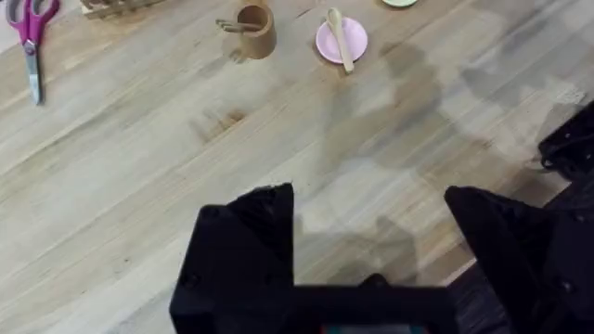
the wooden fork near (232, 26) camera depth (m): 0.48
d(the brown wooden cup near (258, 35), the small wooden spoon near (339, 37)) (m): 0.13
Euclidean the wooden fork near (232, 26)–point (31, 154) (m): 0.35
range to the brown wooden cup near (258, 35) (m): 0.47
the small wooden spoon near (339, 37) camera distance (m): 0.52
